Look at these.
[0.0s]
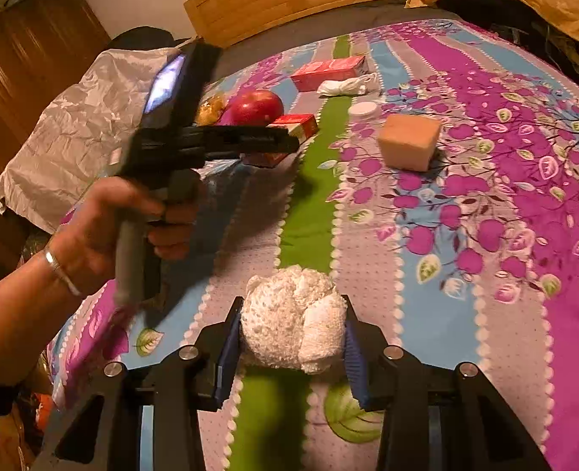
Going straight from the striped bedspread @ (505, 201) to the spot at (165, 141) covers 24 cm.
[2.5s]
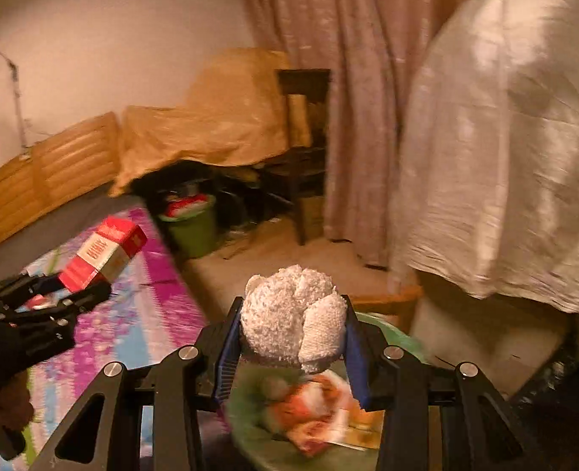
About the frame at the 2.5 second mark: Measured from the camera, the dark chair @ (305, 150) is 134 cm away.
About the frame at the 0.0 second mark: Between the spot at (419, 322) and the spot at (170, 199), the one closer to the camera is the spot at (419, 322).
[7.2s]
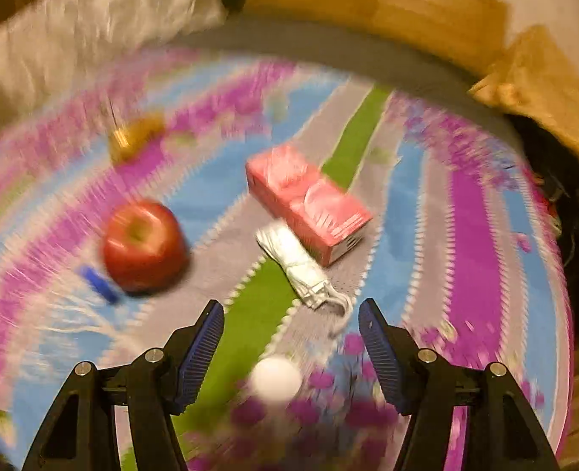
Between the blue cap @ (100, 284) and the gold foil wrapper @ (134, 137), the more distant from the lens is the gold foil wrapper.
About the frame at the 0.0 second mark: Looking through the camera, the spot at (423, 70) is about 31 cm away.
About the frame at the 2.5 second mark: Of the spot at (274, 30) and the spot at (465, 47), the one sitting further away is the spot at (274, 30).
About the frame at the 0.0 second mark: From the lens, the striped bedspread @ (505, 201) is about 14 cm away.
